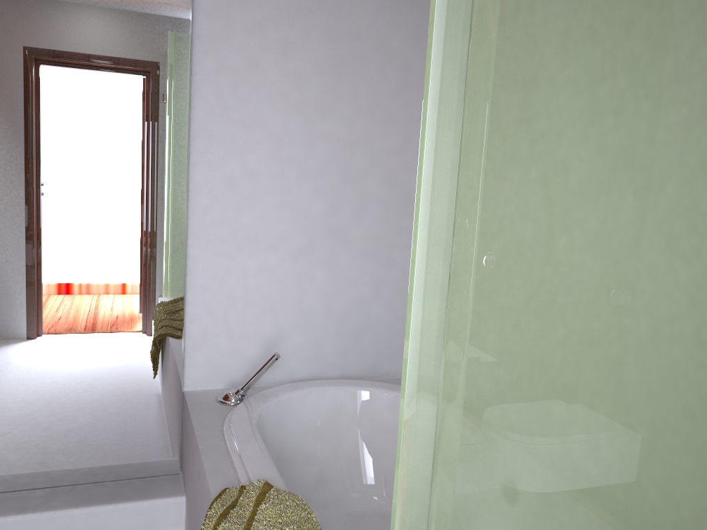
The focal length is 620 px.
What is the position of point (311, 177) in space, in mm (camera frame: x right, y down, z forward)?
(-162, -332, 2366)

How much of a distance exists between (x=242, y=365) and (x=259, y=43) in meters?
1.19

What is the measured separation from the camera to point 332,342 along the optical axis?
250cm

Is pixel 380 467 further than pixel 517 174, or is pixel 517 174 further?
pixel 380 467

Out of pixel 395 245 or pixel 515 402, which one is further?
pixel 395 245

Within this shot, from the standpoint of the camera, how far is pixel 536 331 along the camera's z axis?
1.48 ft

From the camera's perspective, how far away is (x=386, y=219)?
2.50 m

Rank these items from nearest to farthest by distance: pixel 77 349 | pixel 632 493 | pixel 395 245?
pixel 632 493
pixel 77 349
pixel 395 245

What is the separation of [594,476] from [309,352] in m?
2.11

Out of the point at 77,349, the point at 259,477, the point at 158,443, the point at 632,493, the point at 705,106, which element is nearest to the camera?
the point at 705,106

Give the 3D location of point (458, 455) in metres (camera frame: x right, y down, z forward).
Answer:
(0.09, 0.17, 0.56)

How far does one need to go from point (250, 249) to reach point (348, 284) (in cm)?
42

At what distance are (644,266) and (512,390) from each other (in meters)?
0.16

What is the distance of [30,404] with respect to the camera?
213 cm

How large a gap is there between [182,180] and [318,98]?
0.59 metres

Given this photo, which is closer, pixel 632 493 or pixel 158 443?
pixel 632 493

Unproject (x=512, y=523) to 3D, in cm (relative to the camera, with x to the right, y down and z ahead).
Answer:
(12, 20, 48)

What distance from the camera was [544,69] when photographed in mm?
447

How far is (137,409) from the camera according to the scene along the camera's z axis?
2.25 metres

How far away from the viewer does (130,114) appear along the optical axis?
6.87 ft

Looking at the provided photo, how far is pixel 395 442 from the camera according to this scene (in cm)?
234

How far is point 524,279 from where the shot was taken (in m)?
0.47

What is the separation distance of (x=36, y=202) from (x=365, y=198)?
117 centimetres
